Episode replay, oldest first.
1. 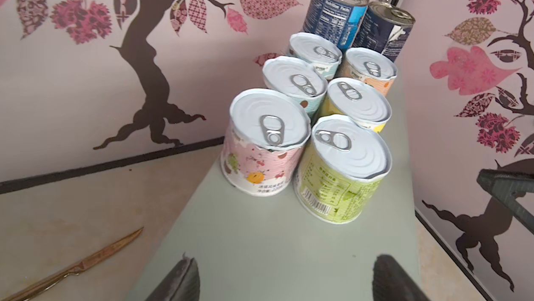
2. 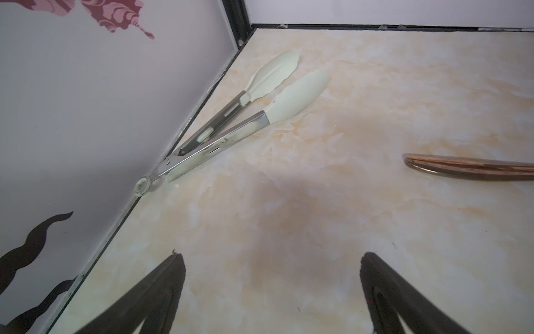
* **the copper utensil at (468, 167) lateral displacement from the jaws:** right by 0.18 m
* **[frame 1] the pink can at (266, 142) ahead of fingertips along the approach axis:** 0.14 m
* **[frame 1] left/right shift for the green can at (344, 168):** right by 0.05 m
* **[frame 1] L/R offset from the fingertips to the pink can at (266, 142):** left by 0.01 m
